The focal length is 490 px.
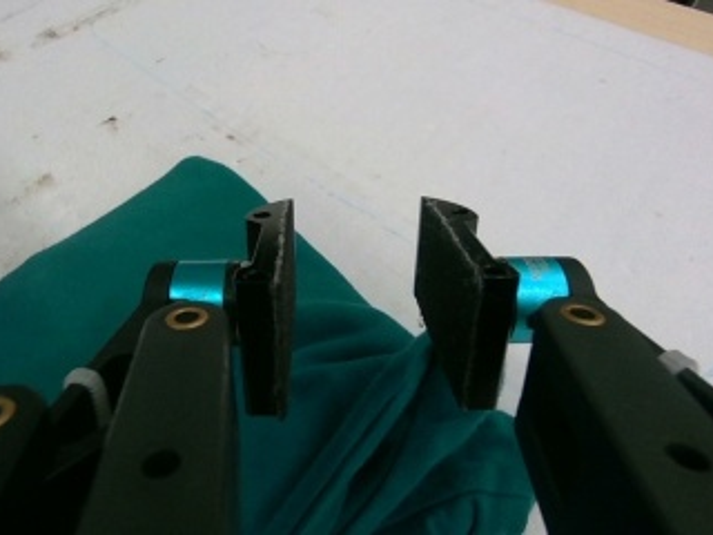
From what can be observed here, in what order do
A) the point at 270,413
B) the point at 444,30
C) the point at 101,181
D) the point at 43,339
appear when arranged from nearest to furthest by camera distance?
the point at 270,413 < the point at 43,339 < the point at 101,181 < the point at 444,30

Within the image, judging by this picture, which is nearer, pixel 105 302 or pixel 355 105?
pixel 105 302

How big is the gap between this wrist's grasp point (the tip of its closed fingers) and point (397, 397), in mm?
31

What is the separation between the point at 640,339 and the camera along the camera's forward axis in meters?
0.07

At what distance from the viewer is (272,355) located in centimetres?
8.5

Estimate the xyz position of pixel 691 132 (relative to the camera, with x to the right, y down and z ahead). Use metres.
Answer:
(0.160, -0.065, 0.245)

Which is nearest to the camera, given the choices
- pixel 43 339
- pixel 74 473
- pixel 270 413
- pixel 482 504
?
pixel 74 473

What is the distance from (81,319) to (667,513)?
0.20 metres

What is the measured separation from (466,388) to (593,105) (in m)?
0.22

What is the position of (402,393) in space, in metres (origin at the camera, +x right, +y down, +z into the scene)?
(0.011, 0.032, 0.125)

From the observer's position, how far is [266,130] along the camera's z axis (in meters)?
0.26

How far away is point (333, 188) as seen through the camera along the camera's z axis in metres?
0.23

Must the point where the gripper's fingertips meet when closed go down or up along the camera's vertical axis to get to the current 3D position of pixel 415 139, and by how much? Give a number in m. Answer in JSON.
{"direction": "up", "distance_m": 0.071}

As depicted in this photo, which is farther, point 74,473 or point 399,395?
point 399,395

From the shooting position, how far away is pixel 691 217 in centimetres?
21.7

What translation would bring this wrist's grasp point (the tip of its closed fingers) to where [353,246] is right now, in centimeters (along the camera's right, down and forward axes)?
(-0.2, -1.6, 10.0)

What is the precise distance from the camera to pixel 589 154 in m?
0.24

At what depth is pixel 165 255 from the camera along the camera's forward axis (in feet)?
0.67

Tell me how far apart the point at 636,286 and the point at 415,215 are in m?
0.09

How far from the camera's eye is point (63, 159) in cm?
24.9

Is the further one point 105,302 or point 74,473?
point 105,302

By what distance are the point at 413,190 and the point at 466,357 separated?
148 millimetres

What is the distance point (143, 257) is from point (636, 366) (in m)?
0.19

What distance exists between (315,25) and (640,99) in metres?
0.19

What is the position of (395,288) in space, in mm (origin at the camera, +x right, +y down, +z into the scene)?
(15, 9, 201)

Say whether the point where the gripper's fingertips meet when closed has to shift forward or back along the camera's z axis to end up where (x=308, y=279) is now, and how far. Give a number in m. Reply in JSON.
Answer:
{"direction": "forward", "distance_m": 0.080}

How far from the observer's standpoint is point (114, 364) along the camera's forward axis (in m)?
0.07
